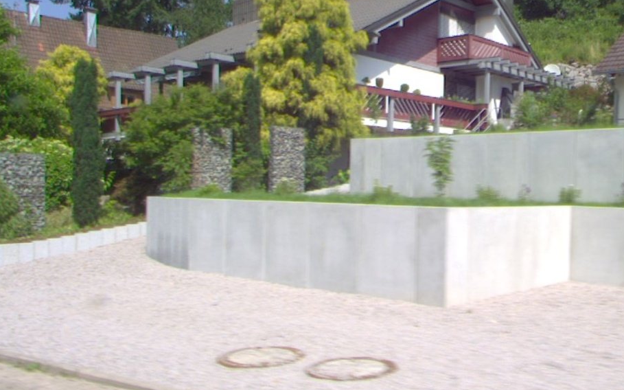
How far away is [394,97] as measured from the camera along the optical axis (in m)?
22.5

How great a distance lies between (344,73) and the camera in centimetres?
1984

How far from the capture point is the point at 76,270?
1219 centimetres

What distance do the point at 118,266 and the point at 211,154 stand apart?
15.4 ft

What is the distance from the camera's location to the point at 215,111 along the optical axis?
656 inches

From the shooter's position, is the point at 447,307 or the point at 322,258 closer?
the point at 447,307

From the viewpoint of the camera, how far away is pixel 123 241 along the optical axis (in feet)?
47.1

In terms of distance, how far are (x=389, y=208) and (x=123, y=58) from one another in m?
43.7

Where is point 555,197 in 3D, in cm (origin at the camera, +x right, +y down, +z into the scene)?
(464, 4, 1232)

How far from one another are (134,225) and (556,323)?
32.2 ft

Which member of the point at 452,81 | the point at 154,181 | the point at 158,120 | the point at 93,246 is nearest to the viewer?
the point at 93,246

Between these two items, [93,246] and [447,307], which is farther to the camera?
[93,246]

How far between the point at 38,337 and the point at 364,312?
3.38 metres

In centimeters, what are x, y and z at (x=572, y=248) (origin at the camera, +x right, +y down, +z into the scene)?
(414, 81, 1024)

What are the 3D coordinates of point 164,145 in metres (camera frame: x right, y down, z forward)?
(-3.17, -1.04, 15.83)

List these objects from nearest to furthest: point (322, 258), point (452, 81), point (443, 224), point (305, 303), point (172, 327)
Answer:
point (172, 327), point (443, 224), point (305, 303), point (322, 258), point (452, 81)

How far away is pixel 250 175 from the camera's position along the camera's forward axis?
13881mm

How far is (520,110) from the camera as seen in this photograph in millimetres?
23525

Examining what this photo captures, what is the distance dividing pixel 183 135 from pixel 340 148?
8.92 m

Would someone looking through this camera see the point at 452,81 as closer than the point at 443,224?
No

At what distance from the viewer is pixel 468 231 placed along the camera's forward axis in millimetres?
8280

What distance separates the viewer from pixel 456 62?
26566 millimetres

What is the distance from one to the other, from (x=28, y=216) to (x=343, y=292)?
27.1 ft
